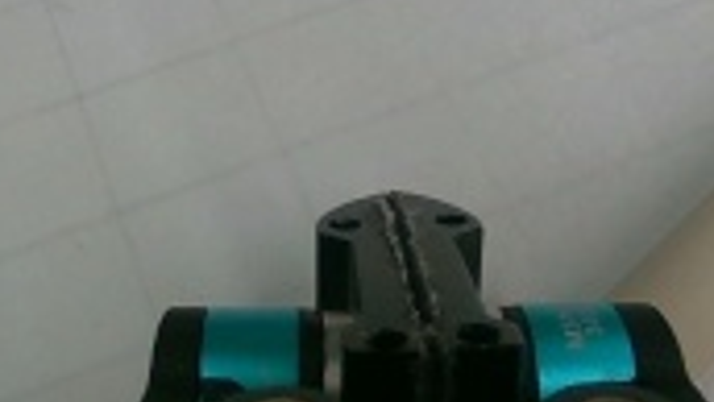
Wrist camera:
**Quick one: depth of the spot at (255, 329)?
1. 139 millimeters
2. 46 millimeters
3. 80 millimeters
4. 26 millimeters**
3

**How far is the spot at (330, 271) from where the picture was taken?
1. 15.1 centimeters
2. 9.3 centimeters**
2

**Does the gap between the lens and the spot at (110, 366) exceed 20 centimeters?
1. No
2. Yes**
1

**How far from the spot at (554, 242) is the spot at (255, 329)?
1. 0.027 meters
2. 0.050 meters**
2

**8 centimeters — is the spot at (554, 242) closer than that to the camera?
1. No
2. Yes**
1

